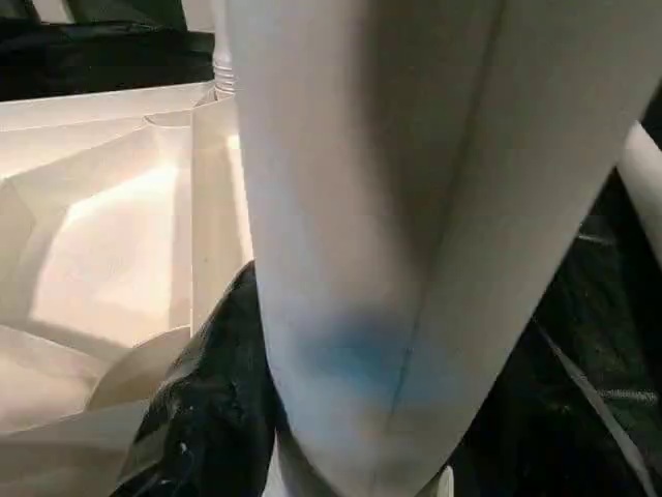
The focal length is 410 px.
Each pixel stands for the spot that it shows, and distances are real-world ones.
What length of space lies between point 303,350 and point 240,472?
2.1 cm

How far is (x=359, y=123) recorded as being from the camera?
42 millimetres

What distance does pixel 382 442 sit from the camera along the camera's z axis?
71 millimetres

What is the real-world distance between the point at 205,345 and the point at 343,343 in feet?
0.084

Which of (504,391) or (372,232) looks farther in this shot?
(504,391)

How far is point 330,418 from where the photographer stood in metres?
0.070

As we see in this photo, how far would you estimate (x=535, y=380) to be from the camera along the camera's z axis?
65 millimetres

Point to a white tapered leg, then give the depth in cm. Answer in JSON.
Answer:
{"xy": [383, 207], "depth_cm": 4.7}

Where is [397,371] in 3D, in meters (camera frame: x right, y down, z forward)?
(0.010, 0.018, 0.061)

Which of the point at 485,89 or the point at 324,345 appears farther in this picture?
the point at 324,345

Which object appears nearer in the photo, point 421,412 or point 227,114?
point 421,412

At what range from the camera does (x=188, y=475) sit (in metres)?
0.052

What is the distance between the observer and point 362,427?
6.9cm

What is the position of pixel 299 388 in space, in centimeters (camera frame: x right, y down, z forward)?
(-0.5, 2.3, 7.0)

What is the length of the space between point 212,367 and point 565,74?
2.38 inches

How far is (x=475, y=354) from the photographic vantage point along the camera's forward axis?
0.204 ft

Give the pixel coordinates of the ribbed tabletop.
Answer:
(94, 229)

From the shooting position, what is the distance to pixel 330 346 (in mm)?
61
